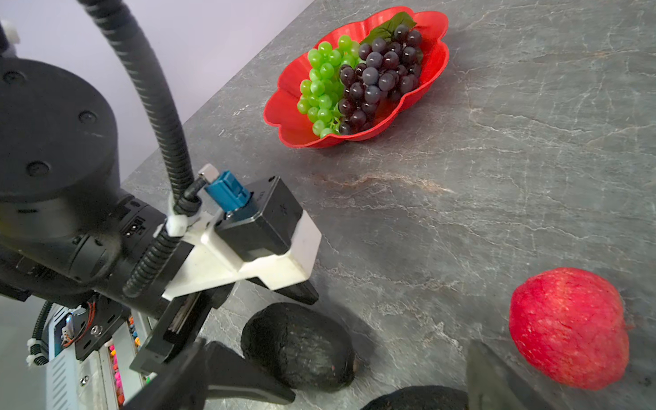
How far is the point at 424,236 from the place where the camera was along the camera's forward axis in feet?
0.869

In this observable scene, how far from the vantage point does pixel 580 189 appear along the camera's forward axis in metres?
0.227

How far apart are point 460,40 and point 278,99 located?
0.859ft

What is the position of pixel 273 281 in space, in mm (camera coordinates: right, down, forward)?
(-28, 37, 159)

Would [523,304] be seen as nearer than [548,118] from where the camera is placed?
Yes

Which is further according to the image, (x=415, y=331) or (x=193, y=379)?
(x=415, y=331)

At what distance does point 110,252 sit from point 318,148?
0.234 meters

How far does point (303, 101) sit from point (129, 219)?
271mm

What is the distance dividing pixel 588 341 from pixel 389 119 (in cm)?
21.5

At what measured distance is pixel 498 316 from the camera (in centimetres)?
20.9

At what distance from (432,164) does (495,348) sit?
0.164 metres

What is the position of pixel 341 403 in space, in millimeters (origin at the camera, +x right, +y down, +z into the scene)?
(11, 134, 226)

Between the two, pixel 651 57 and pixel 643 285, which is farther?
pixel 651 57

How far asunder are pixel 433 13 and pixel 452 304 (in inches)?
12.87

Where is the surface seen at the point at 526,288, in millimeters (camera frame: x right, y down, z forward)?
(114, 44, 171)

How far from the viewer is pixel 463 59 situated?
0.368 m

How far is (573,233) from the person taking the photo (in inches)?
8.43

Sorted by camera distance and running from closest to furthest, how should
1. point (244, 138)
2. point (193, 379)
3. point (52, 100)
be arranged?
point (193, 379) < point (52, 100) < point (244, 138)

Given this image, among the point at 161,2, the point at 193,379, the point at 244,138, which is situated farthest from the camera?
the point at 161,2

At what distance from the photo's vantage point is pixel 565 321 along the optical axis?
148 mm

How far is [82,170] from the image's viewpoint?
126 millimetres

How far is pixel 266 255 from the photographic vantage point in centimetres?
15.1

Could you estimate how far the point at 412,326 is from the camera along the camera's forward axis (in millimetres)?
231
